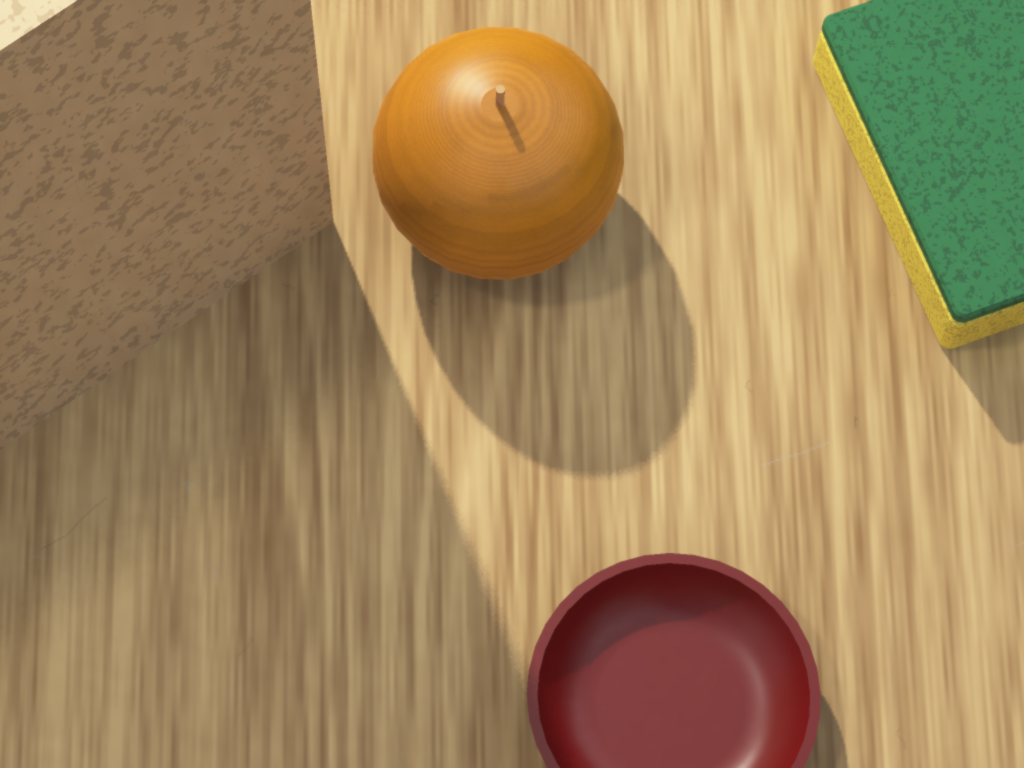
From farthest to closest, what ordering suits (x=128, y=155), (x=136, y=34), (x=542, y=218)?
(x=542, y=218)
(x=128, y=155)
(x=136, y=34)

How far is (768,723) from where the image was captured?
2.684 ft

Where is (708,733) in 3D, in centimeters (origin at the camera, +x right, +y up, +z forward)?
(5.6, -10.0, 81.8)

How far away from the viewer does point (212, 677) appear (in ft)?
2.71

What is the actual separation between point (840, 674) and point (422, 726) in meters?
0.12

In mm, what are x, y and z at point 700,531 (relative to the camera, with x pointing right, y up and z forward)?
(55, -43, 842)

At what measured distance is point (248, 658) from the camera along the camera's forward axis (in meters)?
0.83

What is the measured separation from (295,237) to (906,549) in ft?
0.67

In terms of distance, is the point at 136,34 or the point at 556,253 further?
the point at 556,253

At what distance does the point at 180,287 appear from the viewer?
835 millimetres

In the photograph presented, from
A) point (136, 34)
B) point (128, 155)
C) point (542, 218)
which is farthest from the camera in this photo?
point (542, 218)

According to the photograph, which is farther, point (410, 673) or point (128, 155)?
point (410, 673)

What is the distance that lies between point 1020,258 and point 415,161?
7.10 inches

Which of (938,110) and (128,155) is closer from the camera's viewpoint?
(128,155)

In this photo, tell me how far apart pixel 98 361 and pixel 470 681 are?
0.471 ft

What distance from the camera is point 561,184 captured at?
0.81m

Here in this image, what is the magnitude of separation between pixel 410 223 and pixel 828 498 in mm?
148

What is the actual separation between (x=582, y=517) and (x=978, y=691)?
12.5 cm

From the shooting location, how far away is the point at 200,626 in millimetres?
830

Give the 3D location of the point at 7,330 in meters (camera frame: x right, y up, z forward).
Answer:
(-0.137, 0.015, 0.778)

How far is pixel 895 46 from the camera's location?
86.3 cm

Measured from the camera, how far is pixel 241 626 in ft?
2.72

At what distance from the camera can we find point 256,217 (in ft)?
2.72
